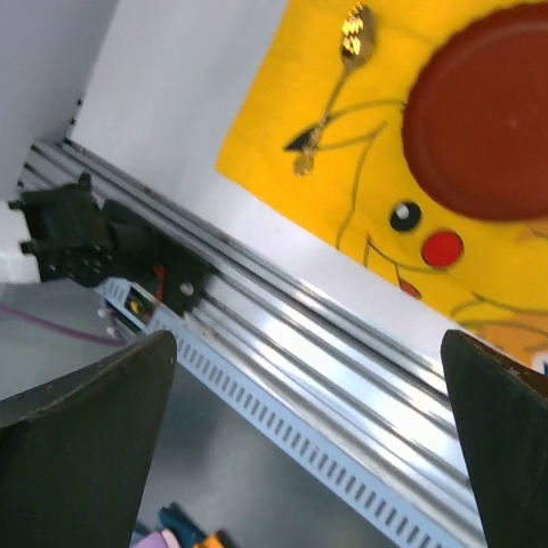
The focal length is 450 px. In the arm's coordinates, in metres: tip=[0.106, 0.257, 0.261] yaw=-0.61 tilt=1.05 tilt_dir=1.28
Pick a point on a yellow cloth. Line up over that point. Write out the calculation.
Yellow cloth: at (530, 291)
Spot straight below the gripper: (454, 328)
Offset right in the image ≈ 0.059 m
Offset up in the image ≈ 0.029 m
Image right, in the arm's axes = (cos(yaw), sin(yaw)) = (cos(-0.61), sin(-0.61)) = (0.820, -0.573)
Image up, in the arm's axes = (-sin(yaw), cos(yaw)) = (0.573, 0.820)
Move = offset right · image right + offset up · image up = 0.059 · (0.820, -0.573) + 0.029 · (0.573, 0.820) = (0.065, -0.010) m
Goal = tip + move = (0.106, 0.257) + (0.065, -0.010) = (0.171, 0.247) m
Length of the move = √(0.065² + (-0.010)²) = 0.066 m
Lined up to begin with (within 0.02 m)? 0.066 ≥ 0.02, so no
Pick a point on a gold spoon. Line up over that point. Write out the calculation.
Gold spoon: at (357, 29)
Spot straight below the gripper: (454, 328)
Offset right in the image ≈ -0.075 m
Offset up in the image ≈ 0.271 m
Image right, in the arm's axes = (cos(yaw), sin(yaw)) = (cos(-0.61), sin(-0.61)) = (0.820, -0.573)
Image up, in the arm's axes = (-sin(yaw), cos(yaw)) = (0.573, 0.820)
Move = offset right · image right + offset up · image up = -0.075 · (0.820, -0.573) + 0.271 · (0.573, 0.820) = (0.094, 0.265) m
Goal = tip + move = (0.106, 0.257) + (0.094, 0.265) = (0.200, 0.522) m
Length of the move = √(0.094² + 0.265²) = 0.281 m
Lined up to begin with (within 0.02 m)? 0.281 ≥ 0.02, so no
